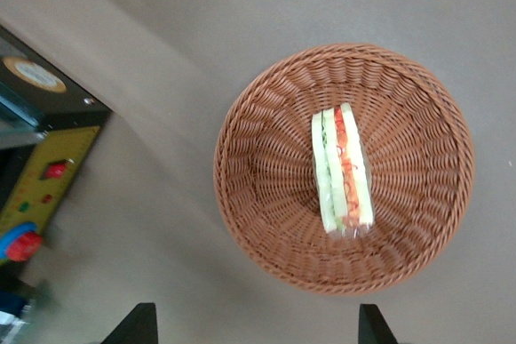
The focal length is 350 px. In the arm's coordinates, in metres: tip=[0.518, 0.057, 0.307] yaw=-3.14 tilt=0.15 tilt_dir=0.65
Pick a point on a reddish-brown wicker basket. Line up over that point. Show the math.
Reddish-brown wicker basket: at (413, 129)
Spot straight below the gripper: (302, 182)
Gap right in the picture ≈ 0.132 m
Gap up in the picture ≈ 0.066 m
Picture right, in the arm's axes = (cos(yaw), sin(yaw)) = (cos(-3.14), sin(-3.14)) = (-1.000, -0.002)
Picture up, in the arm's axes = (-sin(yaw), cos(yaw)) = (0.002, -1.000)
Move = gap right * picture right + gap up * picture up = 0.132 * (-1.000, -0.002) + 0.066 * (0.002, -1.000) = (-0.132, -0.066) m
Target = tip + move = (0.518, 0.057) + (-0.132, -0.066) = (0.386, -0.009) m
Length of the move = sqrt((-0.132)^2 + (-0.066)^2) = 0.148 m
Lined up before the move (within 0.02 m)? 0.148 >= 0.02, so no
